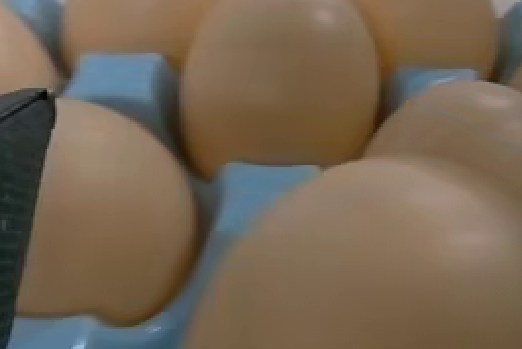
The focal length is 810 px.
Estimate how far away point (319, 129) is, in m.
0.156
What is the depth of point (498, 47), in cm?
19.1
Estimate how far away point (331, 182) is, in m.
0.113
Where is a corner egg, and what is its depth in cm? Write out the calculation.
Location: (282, 68)
Endpoints: (181, 82), (376, 60)
Size in pixels = sqrt((376 - 181)**2 + (82 - 60)**2) = 196 px
Real size ~ 4.0 cm
Depth = focal length * real size / size in pixels = 810 * 4.0 / 196 = 16.5 cm
